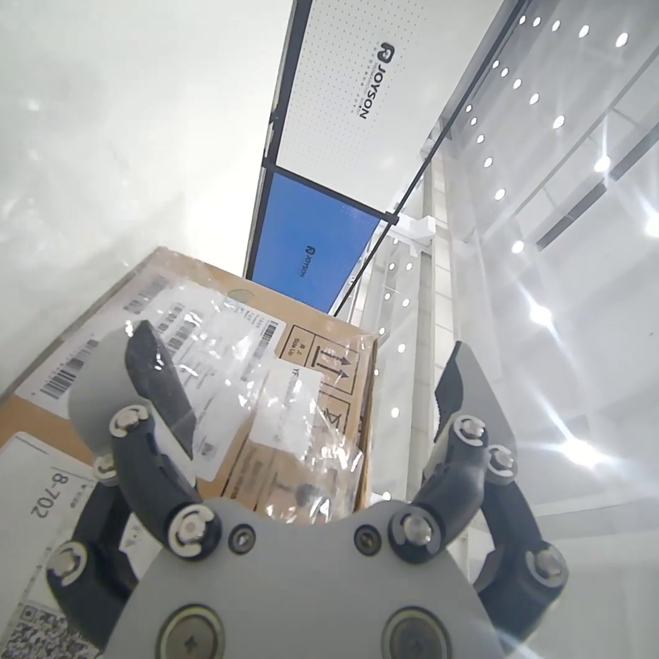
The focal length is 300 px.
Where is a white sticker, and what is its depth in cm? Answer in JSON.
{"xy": [288, 399], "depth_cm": 16.1}
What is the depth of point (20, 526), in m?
0.10
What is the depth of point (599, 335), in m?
3.63
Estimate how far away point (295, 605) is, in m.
0.05
